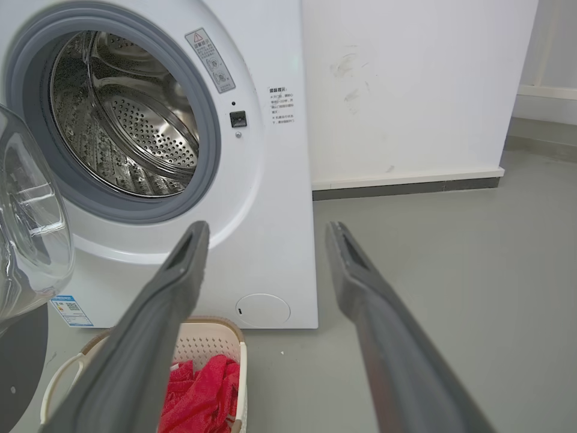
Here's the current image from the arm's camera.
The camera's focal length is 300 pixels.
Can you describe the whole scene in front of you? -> A white front-loading washing machine stands with its round door open, showing an empty metal drum. Below it on the grey floor is a light-coloured basket holding red fabric, and a white panel or wall is to the right. Two dark gripper fingers reach into the view from the bottom.
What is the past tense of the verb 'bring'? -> The past tense of 'bring' is 'brought'.
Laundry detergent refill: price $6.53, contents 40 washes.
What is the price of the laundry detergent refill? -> The laundry detergent refill costs $6.53.
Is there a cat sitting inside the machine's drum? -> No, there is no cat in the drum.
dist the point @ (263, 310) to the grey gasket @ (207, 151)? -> 0.352 meters
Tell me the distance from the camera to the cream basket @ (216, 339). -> 0.563 meters
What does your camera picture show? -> It shows an open white front-loading washing machine with a basket of red fabric on the grey floor in front of it.
